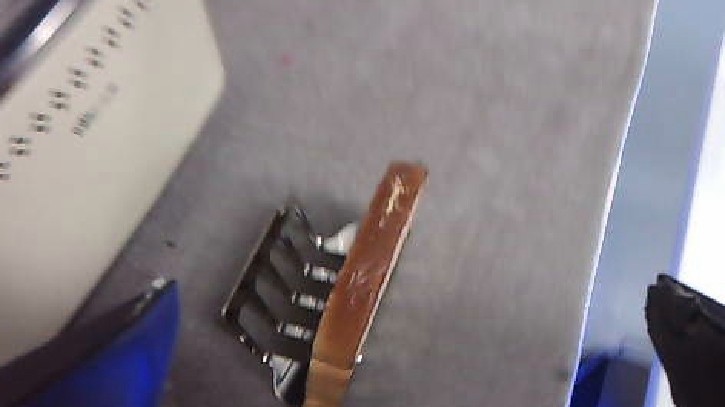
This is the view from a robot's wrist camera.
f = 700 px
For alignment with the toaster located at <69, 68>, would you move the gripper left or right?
My answer: left.
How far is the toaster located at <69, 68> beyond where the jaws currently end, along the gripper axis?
19.6 centimeters from the fingertips.
